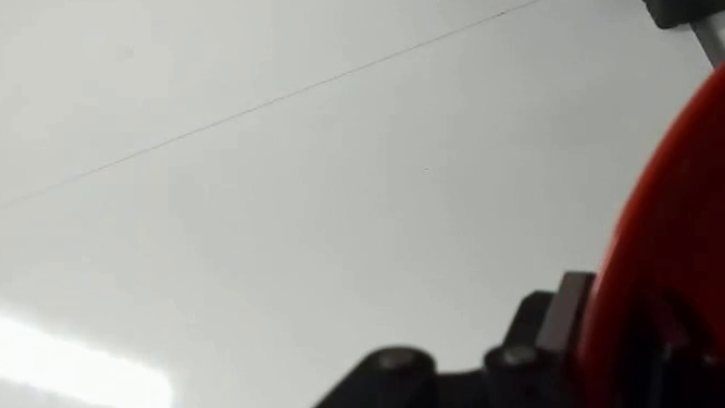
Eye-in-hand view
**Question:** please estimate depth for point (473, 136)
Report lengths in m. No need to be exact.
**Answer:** 0.64

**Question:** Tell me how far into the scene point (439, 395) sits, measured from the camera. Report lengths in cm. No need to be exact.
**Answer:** 12

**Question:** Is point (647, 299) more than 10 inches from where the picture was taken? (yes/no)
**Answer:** no

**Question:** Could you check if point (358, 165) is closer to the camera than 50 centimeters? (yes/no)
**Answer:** no

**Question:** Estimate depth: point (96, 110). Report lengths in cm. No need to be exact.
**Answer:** 79

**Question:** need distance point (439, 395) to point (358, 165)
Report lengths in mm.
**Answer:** 547

